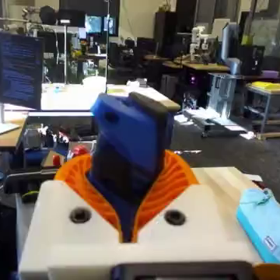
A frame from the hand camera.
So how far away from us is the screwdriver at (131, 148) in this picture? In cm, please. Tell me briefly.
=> The z-distance from the camera to the screwdriver at (131, 148) is 15.9 centimeters.
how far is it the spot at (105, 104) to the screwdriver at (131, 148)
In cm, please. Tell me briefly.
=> distance from the spot at (105, 104) to the screwdriver at (131, 148) is roughly 2.8 centimeters
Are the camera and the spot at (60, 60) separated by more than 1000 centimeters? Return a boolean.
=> false
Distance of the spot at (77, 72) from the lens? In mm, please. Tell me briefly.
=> From the lens, the spot at (77, 72) is about 4975 millimeters away.
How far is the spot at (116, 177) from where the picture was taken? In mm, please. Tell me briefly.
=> Looking through the camera, the spot at (116, 177) is about 164 millimeters away.
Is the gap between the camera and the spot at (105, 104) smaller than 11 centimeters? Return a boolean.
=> false
